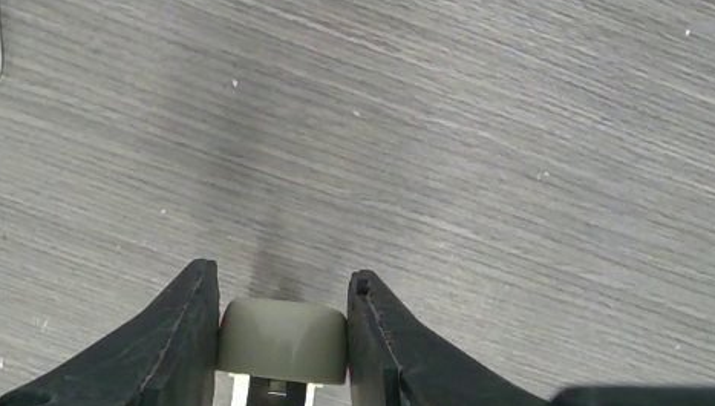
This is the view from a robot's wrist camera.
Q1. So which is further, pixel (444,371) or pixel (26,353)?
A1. pixel (26,353)

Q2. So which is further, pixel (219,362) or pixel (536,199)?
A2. pixel (536,199)

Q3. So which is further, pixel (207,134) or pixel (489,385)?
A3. pixel (207,134)

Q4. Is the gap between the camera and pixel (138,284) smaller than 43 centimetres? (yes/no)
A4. yes

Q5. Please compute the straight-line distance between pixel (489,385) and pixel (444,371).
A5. 0.6 centimetres

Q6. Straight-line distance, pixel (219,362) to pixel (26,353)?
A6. 14.3 centimetres

